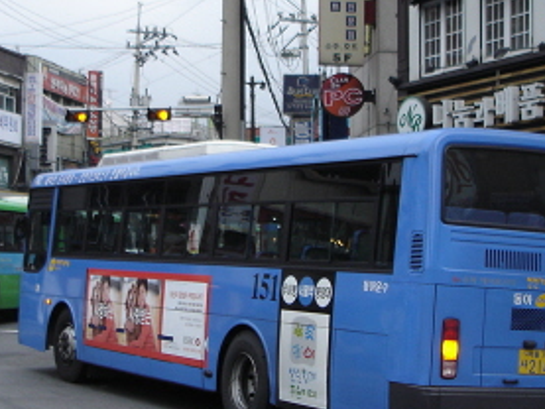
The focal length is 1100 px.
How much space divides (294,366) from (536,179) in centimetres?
297

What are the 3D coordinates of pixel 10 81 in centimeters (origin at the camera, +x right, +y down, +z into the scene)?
(-1258, -591, 5262)

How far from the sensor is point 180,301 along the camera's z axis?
12909 millimetres

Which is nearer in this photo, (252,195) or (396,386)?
(396,386)

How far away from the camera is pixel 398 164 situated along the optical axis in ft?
32.2

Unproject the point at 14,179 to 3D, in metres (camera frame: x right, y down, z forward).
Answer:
(-12.51, -1.19, 53.13)

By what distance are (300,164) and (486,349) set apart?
108 inches

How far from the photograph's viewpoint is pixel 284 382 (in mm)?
11006

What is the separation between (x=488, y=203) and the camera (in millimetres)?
9726

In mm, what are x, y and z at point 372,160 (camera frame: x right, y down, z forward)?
(921, -407, 10108)

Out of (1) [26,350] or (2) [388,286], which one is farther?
(1) [26,350]

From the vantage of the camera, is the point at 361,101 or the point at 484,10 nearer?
the point at 484,10

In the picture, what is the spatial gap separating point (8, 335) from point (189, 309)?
12.3 metres

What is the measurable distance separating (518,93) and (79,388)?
8.65m

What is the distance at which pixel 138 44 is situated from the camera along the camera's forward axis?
201 feet

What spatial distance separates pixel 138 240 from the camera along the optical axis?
14008 mm

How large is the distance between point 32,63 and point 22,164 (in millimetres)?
5575

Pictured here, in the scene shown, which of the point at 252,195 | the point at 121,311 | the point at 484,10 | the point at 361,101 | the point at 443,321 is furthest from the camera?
the point at 361,101

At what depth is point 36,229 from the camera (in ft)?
55.7

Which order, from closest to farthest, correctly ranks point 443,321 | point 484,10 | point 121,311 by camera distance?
point 443,321 → point 121,311 → point 484,10

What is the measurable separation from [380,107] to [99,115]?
87.5 ft

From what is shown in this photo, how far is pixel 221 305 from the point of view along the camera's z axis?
39.8 feet

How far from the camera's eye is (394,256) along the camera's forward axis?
973cm
